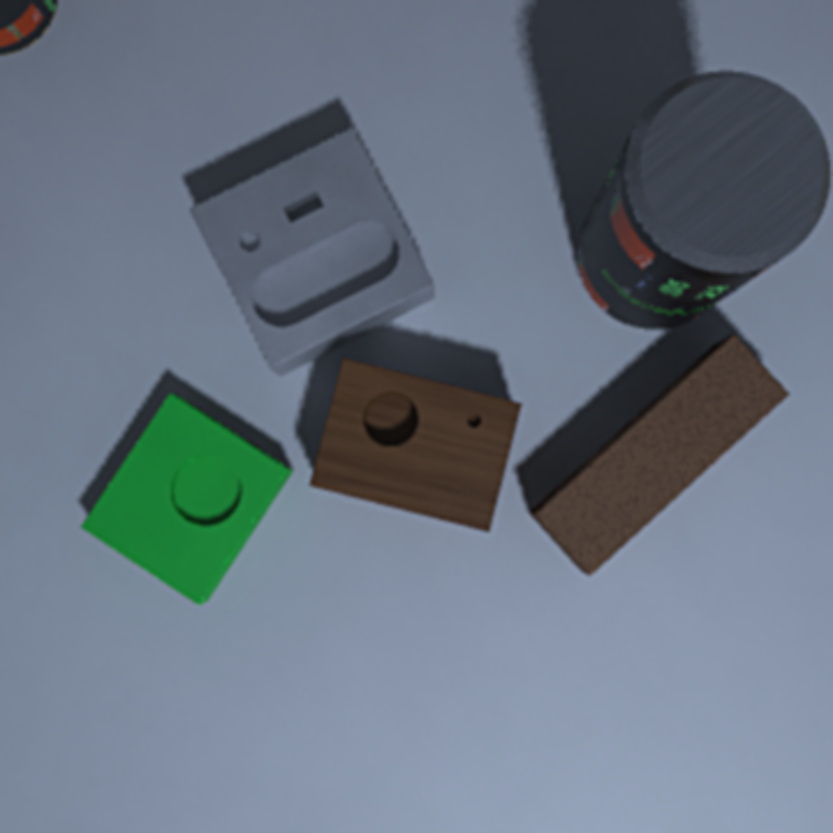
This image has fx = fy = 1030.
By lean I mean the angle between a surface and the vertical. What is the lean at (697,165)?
90 deg.
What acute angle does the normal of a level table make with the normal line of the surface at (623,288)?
90 deg.
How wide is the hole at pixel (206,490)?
3cm.
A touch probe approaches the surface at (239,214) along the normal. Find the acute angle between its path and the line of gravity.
0 deg.
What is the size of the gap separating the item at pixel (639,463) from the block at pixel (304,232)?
9cm.
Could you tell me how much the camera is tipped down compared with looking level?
85 deg.
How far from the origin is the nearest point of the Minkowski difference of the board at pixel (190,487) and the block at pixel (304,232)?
3cm.
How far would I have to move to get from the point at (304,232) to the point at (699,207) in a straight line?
17cm.
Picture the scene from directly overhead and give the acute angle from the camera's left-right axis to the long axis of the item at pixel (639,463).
42 deg.
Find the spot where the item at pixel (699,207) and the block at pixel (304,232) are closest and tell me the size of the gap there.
6cm.
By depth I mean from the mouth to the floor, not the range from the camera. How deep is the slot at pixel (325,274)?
1cm.
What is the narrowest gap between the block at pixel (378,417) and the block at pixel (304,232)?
1cm.
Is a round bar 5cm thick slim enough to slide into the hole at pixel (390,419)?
No.
